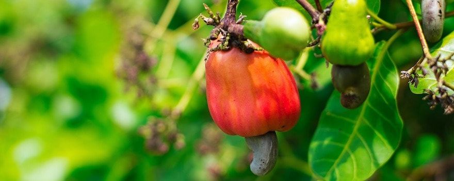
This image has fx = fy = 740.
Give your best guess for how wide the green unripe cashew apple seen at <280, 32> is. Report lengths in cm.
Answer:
about 3.6 centimetres
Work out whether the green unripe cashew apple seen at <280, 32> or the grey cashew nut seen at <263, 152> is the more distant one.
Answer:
the grey cashew nut
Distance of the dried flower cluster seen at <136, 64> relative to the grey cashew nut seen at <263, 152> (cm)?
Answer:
about 31.8 centimetres
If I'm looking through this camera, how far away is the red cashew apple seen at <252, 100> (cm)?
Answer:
about 46.4 centimetres
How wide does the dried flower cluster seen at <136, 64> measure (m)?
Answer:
about 0.042 metres
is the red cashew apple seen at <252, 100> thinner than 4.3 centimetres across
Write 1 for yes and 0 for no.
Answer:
0
